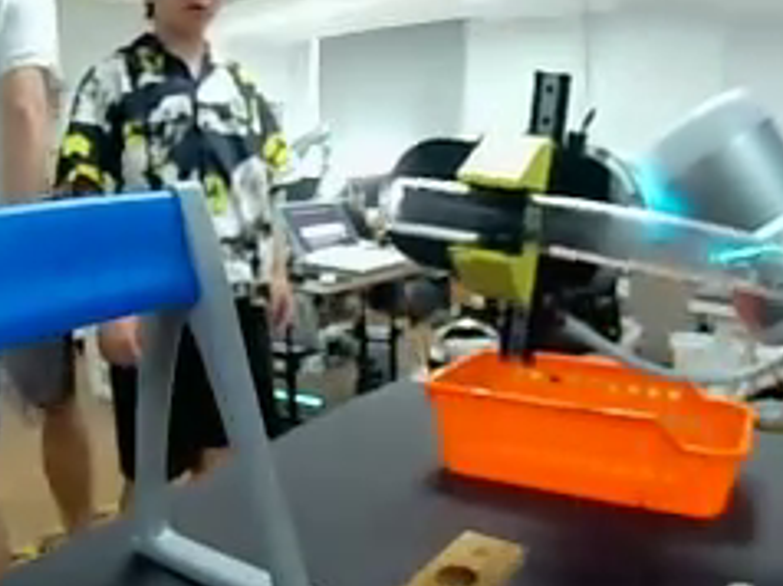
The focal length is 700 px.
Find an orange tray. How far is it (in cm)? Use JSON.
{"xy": [597, 429], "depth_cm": 57.6}
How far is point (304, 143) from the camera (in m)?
3.545
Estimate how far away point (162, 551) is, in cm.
47.9
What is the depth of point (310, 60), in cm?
617.3
